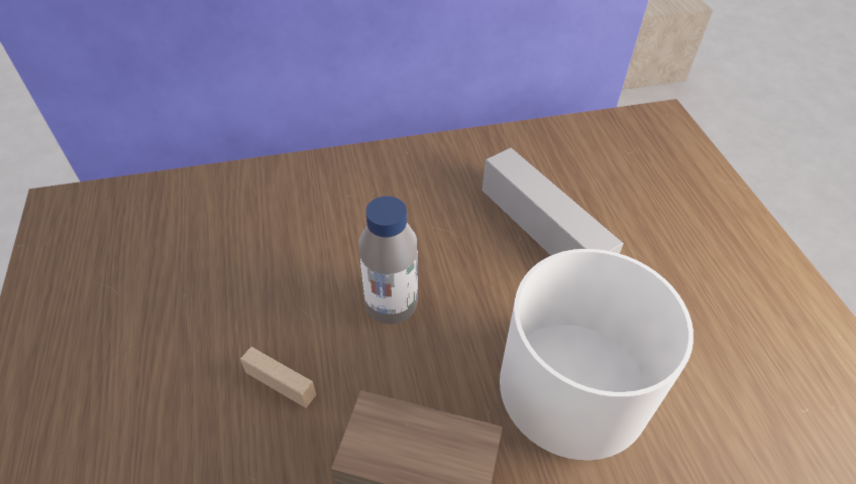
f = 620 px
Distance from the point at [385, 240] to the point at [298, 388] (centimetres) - 12.8 cm
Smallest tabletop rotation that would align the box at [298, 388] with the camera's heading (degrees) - 61°
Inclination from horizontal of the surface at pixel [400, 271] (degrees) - 90°
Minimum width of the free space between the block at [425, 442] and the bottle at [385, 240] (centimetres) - 9.5 cm
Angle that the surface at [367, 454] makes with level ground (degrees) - 0°
